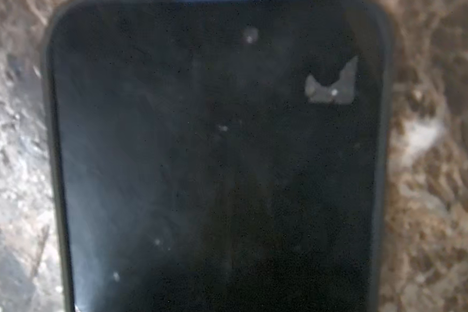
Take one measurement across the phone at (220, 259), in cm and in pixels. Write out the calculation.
Real size ≈ 8.1 cm
Edges: (62, 259), (379, 259)
Apparent size = 379 − 62 = 317 px
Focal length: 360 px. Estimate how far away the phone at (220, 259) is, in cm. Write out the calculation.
Depth = focal length × real size / apparent size = 360 × 8.1 / 317 = 9.2 cm
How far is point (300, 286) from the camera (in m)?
0.09
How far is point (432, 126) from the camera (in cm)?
8.7
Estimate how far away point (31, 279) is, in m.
0.10
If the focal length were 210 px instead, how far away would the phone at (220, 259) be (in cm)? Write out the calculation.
Depth = focal length × real size / apparent size = 210 × 8.1 / 317 = 5.4 cm
